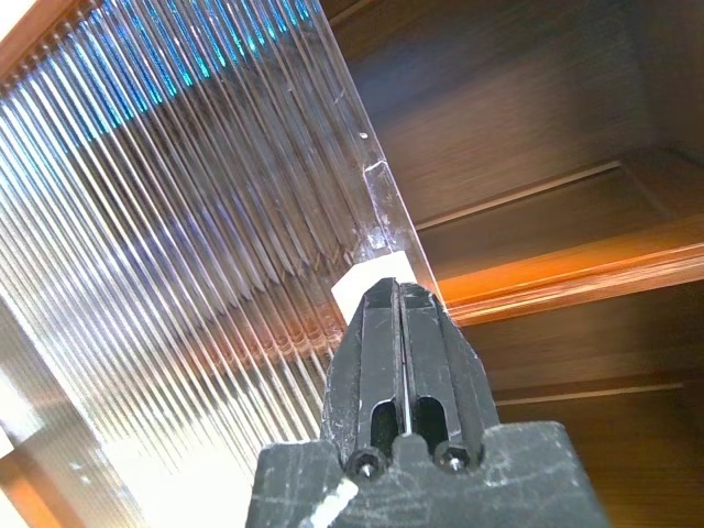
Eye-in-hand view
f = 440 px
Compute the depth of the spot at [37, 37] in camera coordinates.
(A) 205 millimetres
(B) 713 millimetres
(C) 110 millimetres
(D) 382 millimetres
A
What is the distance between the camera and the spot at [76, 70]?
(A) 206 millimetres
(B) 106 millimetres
A
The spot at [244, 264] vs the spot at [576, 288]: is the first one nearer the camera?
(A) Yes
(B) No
A
